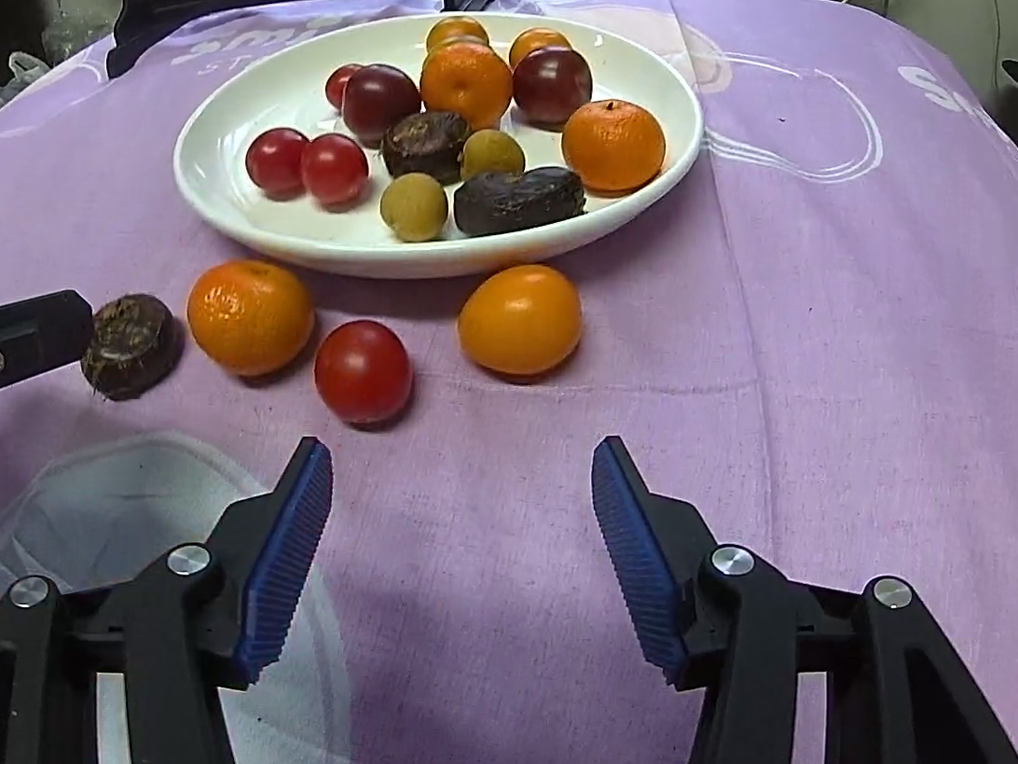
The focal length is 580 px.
Prompt: Does a 1.9 cm opening suffice to grasp the red tomato @ [364, 373] across its width?
Response: No

Prompt: From this vantage point, how far off is the orange @ [251, 313], in centimetres?
Response: 17.2 cm

Prompt: How far away from the viewer does the white plate sit, in centimetres?
Response: 32.0 cm

